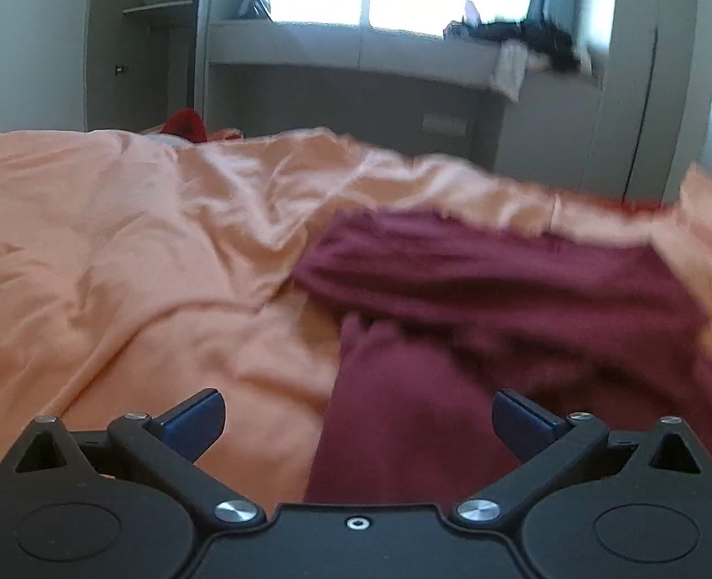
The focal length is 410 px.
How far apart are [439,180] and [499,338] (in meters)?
0.468

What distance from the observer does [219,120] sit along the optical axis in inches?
73.36

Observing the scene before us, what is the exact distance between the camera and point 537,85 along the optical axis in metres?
1.592

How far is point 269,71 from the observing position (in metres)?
2.065

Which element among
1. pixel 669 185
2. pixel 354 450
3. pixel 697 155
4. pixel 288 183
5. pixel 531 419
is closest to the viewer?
pixel 531 419

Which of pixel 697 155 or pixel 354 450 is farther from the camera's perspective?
pixel 697 155

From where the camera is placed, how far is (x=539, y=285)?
341 mm

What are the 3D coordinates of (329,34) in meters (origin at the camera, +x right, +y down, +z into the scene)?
(-0.118, -1.116, 1.570)

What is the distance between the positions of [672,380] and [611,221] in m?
0.537

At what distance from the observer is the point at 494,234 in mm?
534

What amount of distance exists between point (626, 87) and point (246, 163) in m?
1.893

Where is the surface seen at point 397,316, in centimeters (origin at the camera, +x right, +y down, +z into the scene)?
(3.3, 2.2, 32.4)

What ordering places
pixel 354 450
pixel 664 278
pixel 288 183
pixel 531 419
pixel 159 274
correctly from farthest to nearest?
pixel 288 183, pixel 664 278, pixel 159 274, pixel 354 450, pixel 531 419

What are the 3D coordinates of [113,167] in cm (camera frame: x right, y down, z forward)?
(-42.4, -21.4, 61.4)

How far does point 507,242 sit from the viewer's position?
0.521 m

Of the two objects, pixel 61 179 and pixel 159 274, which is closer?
pixel 159 274

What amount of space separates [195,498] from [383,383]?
0.184 m

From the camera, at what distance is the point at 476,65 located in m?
1.591

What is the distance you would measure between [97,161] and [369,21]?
2111 mm

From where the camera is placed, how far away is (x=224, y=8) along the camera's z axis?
1.571m

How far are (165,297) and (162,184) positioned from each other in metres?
0.411

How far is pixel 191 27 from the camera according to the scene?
1.359 meters

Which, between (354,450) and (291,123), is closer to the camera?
(354,450)
